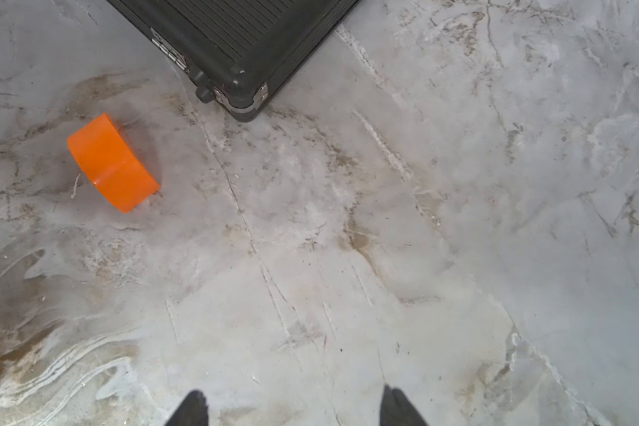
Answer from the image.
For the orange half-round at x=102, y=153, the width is 3.1 centimetres.
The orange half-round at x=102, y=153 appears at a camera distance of 24.6 centimetres.
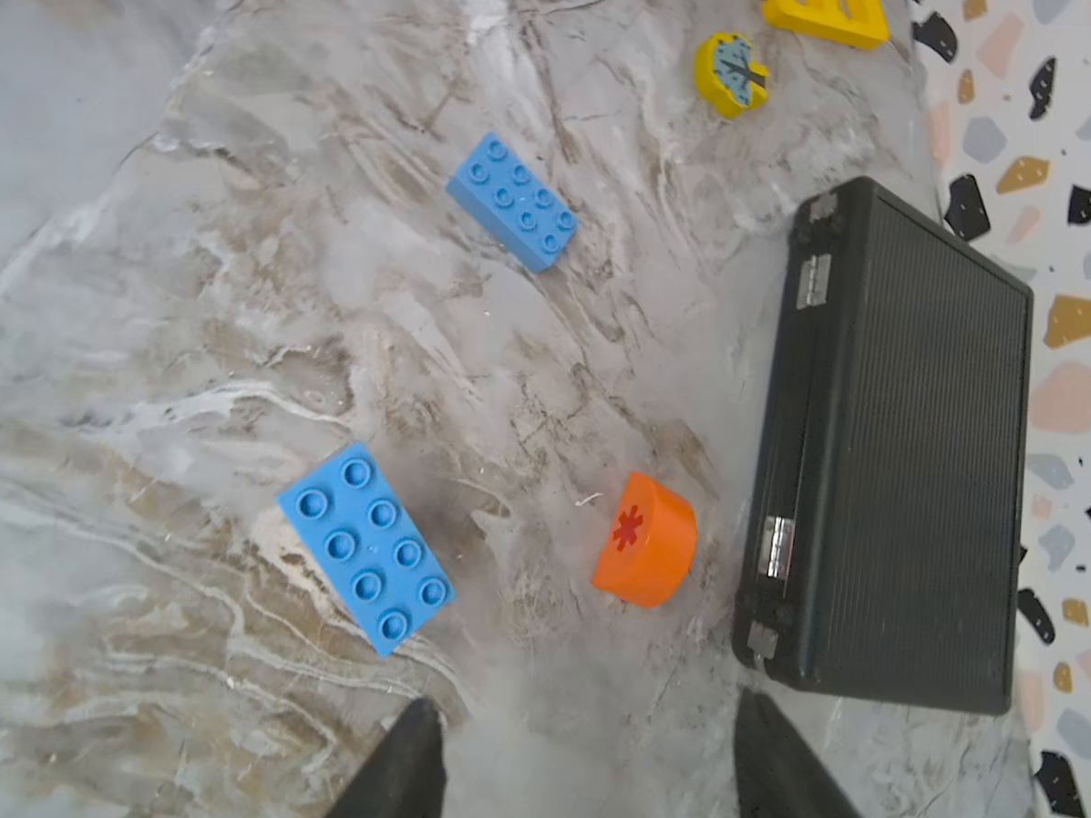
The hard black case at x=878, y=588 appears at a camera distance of 36.6 centimetres.
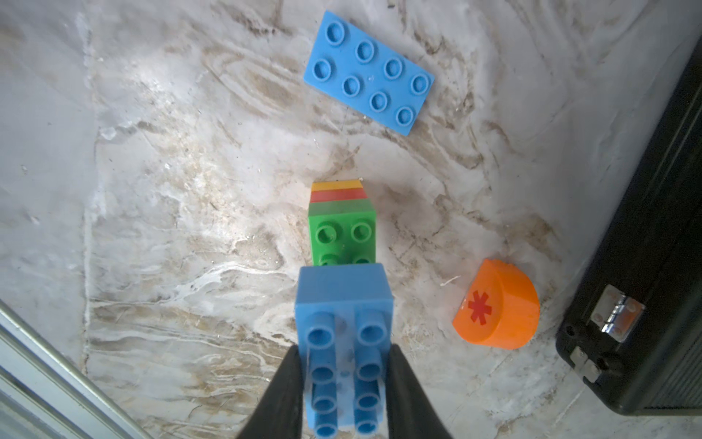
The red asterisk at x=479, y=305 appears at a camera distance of 19.2 centimetres.
